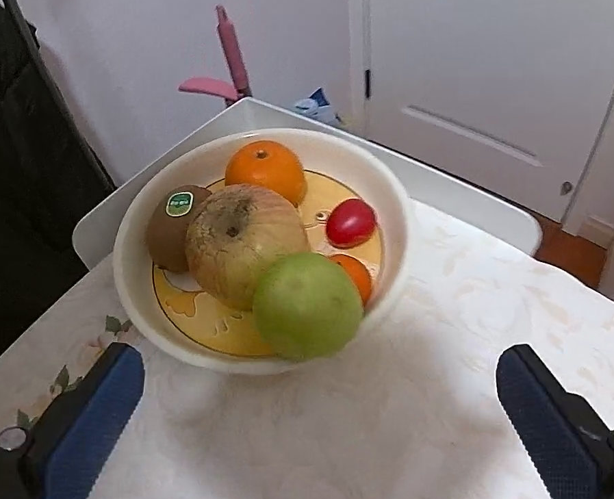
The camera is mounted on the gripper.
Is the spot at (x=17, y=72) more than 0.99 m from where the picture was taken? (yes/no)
No.
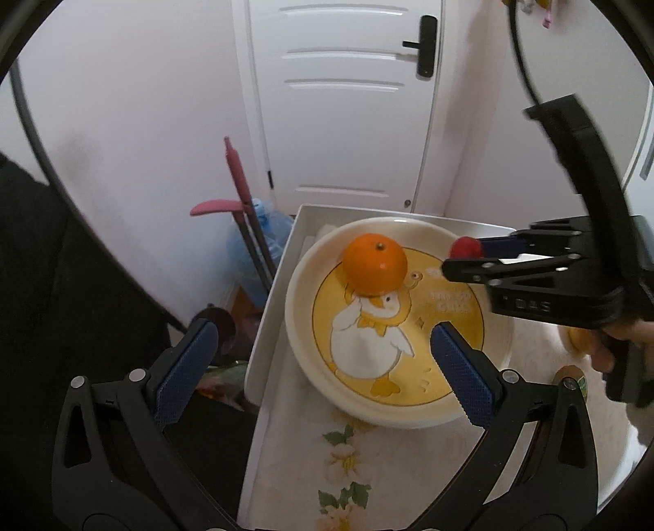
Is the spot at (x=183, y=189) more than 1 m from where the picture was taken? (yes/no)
No.
